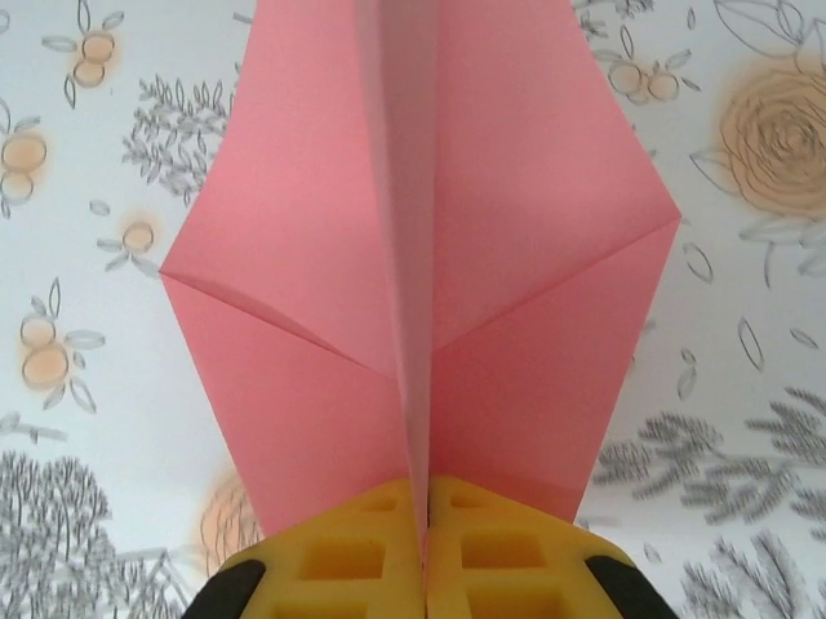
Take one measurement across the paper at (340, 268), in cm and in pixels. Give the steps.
True size: about 8.5 cm
Edge pixels: (163, 268), (660, 268)
Apparent size = 660 - 163 = 497 px
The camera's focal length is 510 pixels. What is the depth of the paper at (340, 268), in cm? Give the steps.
Distance from the camera = focal length * true size / apparent size = 510 * 8.5 / 497 = 8.7 cm
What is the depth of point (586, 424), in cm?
8.9
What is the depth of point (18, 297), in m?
0.14
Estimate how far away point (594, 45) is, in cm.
14.0
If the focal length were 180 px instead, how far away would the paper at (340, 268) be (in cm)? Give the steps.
Distance from the camera = focal length * true size / apparent size = 180 * 8.5 / 497 = 3.1 cm
